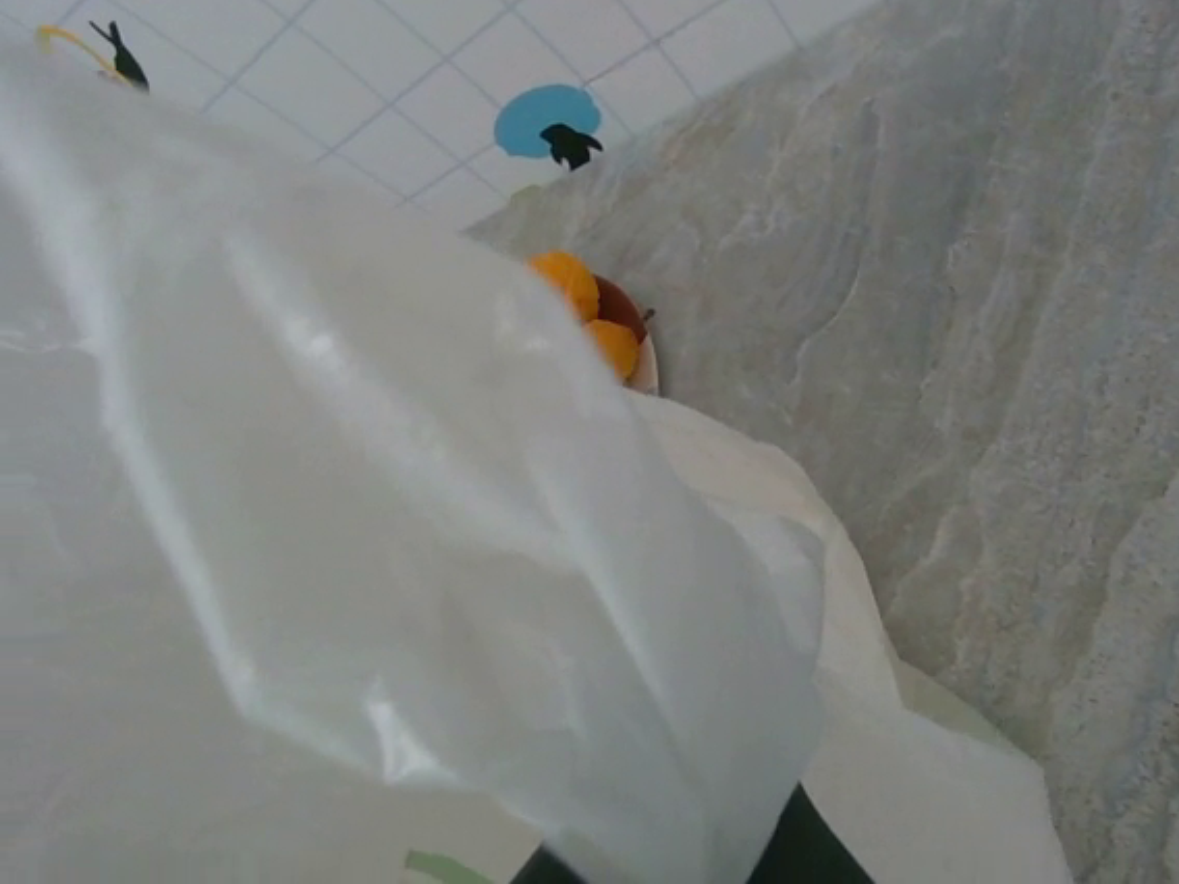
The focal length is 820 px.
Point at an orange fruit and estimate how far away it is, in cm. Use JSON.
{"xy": [629, 353], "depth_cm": 45.0}
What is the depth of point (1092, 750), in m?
0.260
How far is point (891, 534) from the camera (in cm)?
33.3
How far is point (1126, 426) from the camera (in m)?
0.293
